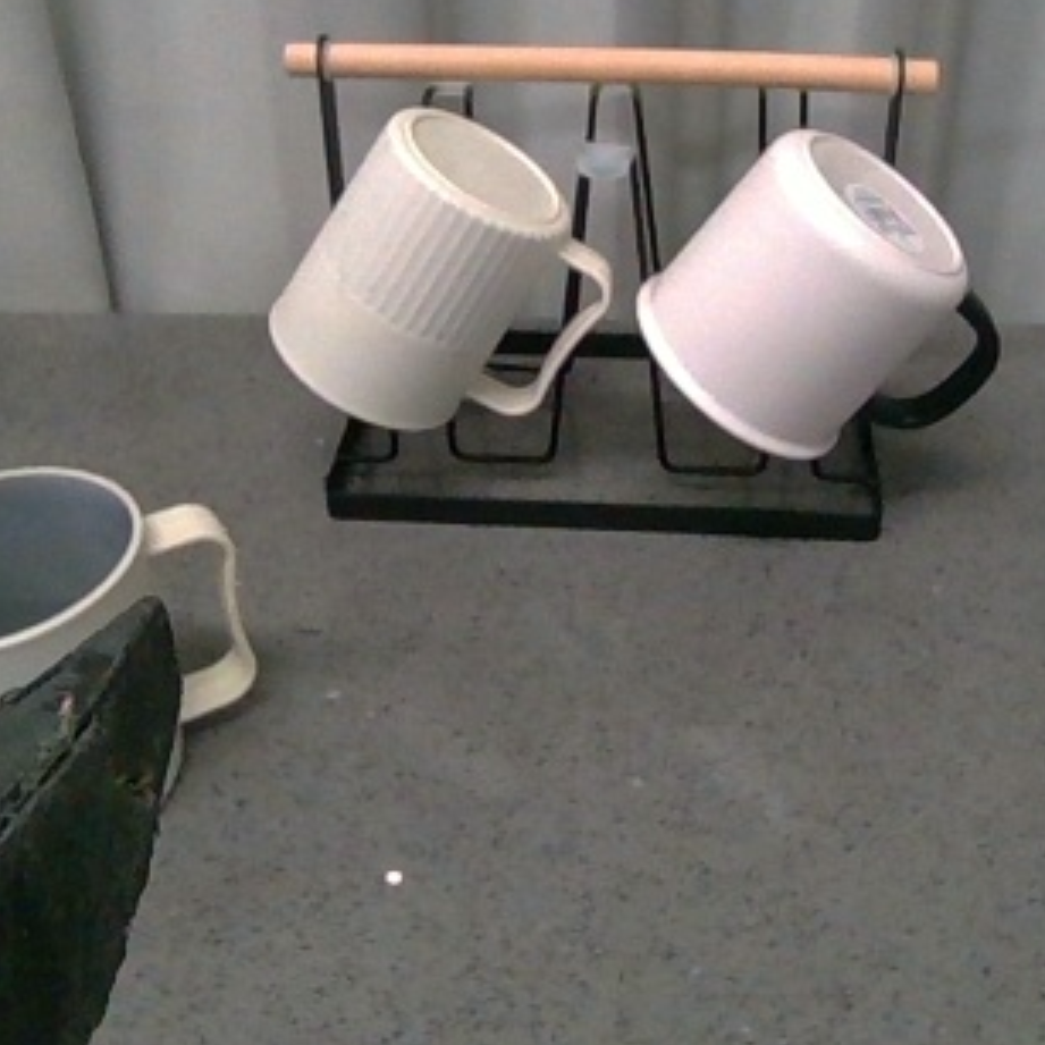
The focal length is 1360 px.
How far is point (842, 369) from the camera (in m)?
0.474
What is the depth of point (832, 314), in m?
0.459
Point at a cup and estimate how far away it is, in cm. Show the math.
Location: (447, 226)
Endpoints: (368, 419), (531, 160)
Size in the image = √((531 − 368)² + (419 − 160)²) = 306 px
True size ≈ 11.4 cm
Distance = focal length × true size ÷ size in the image = 1360 × 11.4 ÷ 306 = 50.7 cm
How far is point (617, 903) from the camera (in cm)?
40.0
